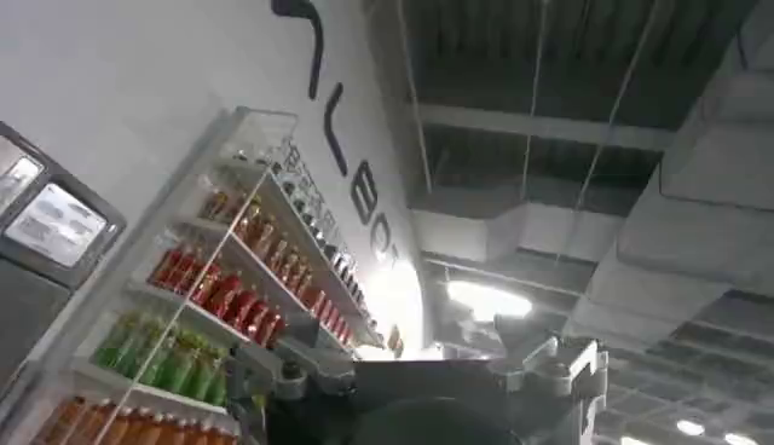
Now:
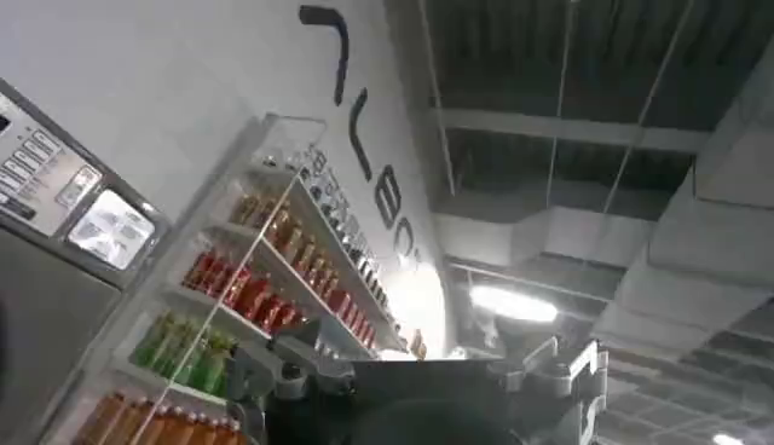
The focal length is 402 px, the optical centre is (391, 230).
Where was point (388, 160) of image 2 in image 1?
[364, 155]
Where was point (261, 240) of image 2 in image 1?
[231, 235]
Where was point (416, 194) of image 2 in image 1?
[393, 189]
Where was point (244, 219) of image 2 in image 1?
[214, 214]
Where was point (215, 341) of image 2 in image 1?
[184, 340]
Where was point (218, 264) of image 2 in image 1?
[185, 260]
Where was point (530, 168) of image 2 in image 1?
[505, 165]
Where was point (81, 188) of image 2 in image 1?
[19, 180]
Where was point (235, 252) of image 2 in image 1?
[204, 248]
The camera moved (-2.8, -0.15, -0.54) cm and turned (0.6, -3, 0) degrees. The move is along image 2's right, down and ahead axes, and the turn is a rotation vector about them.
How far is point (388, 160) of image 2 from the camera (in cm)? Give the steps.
In image 1: (364, 155)
Lens distortion: small
Corrected for the turn = (364, 155) rotated by (-0.6, 3, 0) degrees = (385, 160)
Parallax in x = 385 - 388 = -3 px, too small to triangulate
Depth by eye ≈ 347.4 cm
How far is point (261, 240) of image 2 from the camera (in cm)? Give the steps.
In image 1: (231, 235)
Lens distortion: small
Corrected for the turn = (231, 235) rotated by (-0.6, 3, 0) degrees = (255, 239)
Parallax in x = 255 - 261 = -6 px, too small to triangulate
Depth by eye ≈ 166.8 cm
